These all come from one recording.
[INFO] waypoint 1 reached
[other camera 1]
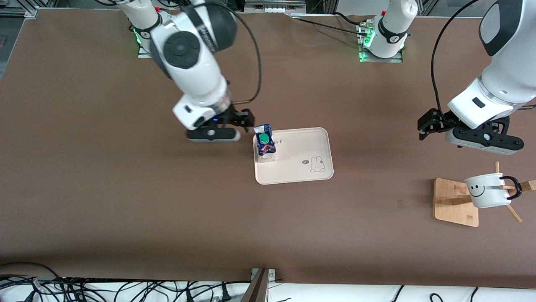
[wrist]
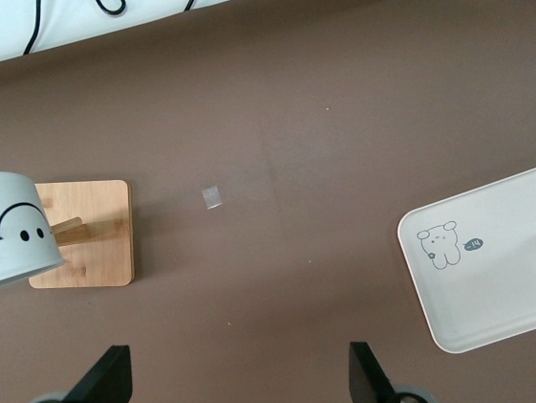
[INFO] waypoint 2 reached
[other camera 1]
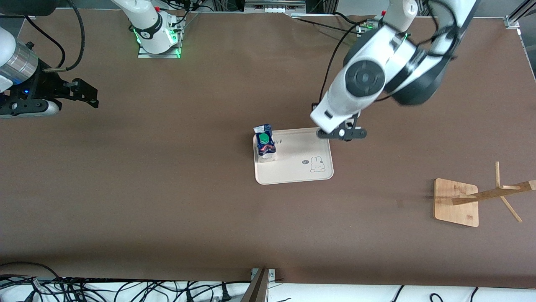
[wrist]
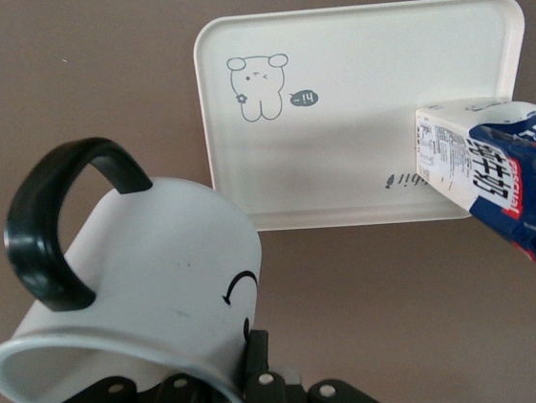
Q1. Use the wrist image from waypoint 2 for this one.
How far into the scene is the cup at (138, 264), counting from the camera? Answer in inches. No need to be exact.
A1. 5

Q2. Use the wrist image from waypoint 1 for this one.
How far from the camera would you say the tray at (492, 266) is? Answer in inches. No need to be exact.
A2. 21

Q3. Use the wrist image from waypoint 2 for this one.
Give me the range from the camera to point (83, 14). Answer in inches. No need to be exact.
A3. 14

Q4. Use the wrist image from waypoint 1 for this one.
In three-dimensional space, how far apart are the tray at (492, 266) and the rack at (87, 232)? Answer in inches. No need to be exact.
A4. 24

